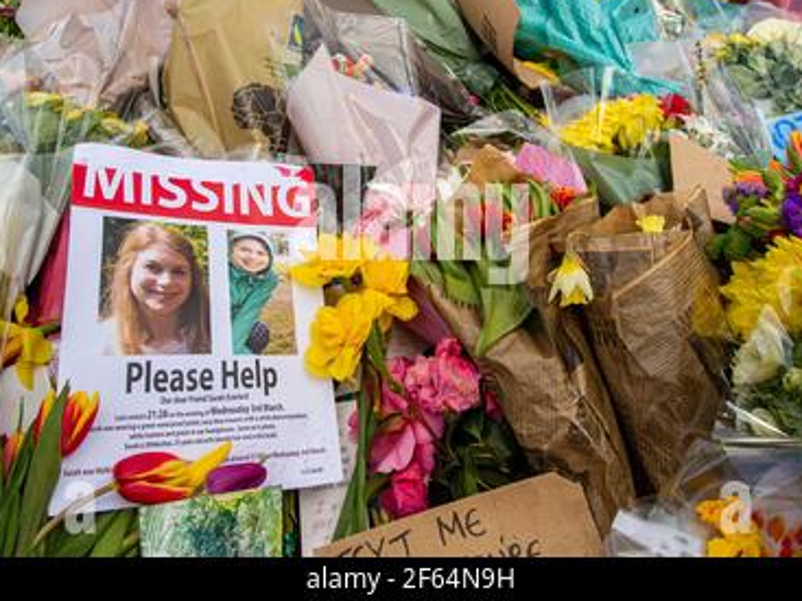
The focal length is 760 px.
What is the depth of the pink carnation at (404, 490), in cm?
91.7
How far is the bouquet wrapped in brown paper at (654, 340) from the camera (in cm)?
91.1
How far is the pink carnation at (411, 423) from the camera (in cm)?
93.8
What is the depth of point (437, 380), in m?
0.93
